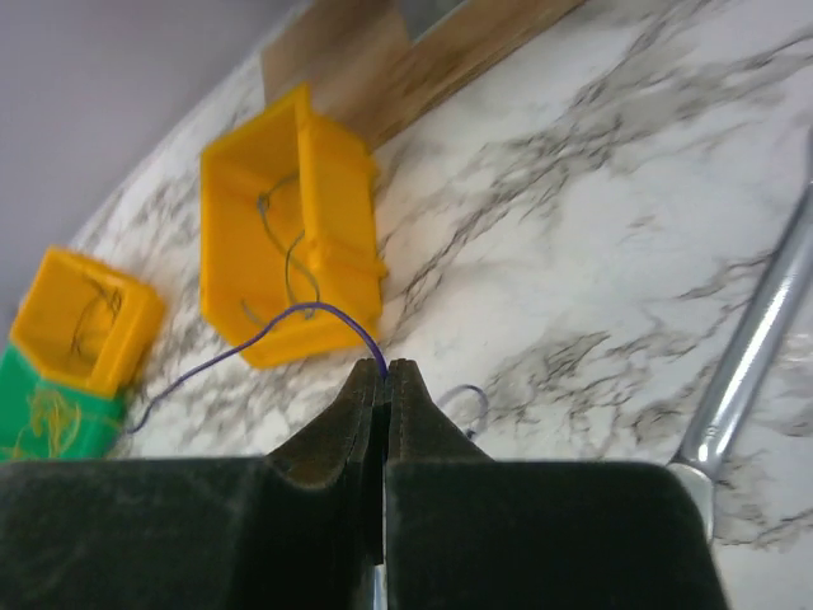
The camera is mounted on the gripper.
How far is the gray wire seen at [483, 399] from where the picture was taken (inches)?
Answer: The gray wire seen at [483, 399] sits about 12.1 in away.
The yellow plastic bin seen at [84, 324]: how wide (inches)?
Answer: About 5.0 in, judging by the image.
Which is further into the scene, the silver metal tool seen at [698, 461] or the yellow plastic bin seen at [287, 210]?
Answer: That's the yellow plastic bin.
